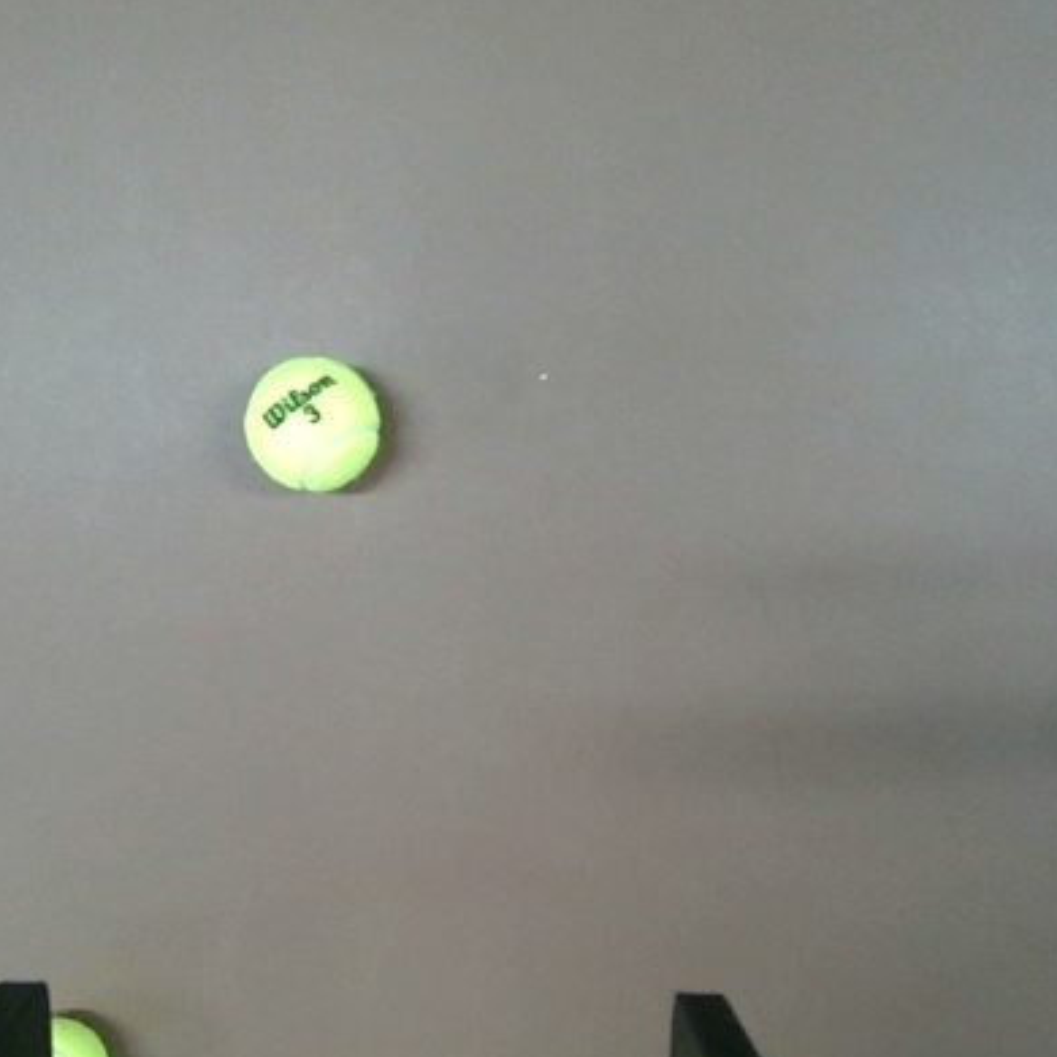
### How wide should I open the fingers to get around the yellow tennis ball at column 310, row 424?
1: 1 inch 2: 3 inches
2: 3 inches

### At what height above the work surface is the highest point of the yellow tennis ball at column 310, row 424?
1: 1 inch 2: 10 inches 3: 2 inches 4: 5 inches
3: 2 inches

